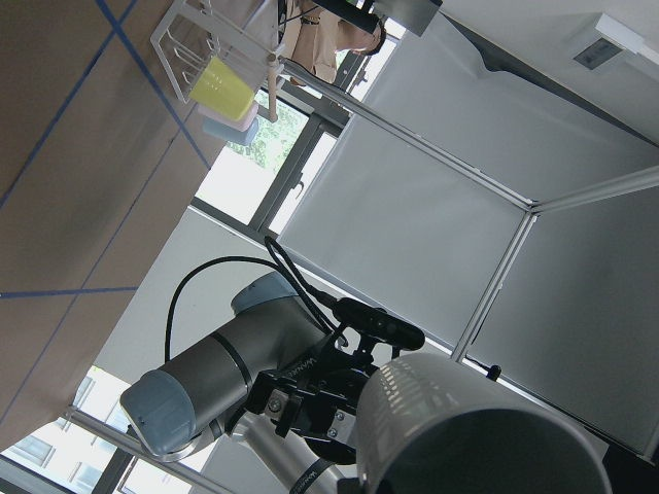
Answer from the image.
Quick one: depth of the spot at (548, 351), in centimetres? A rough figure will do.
282 centimeters

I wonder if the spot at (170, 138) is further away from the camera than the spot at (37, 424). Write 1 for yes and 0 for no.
0

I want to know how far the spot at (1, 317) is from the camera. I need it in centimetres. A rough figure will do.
72 centimeters

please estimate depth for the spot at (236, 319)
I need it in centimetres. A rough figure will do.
59 centimeters

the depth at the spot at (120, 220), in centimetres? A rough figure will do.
96 centimeters

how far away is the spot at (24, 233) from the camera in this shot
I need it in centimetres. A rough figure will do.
66 centimeters

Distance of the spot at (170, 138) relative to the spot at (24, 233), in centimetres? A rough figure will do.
39 centimeters

